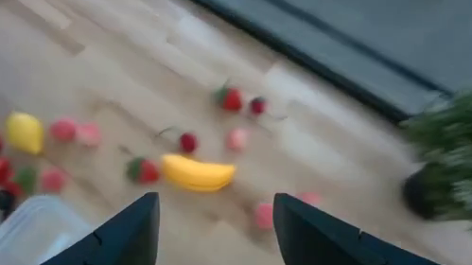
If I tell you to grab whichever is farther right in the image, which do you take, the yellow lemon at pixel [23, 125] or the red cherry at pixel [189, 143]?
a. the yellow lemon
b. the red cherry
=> b. the red cherry
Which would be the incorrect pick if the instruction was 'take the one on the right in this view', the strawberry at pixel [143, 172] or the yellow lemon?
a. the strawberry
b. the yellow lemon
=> b. the yellow lemon
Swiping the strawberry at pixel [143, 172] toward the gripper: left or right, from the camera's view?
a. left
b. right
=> b. right
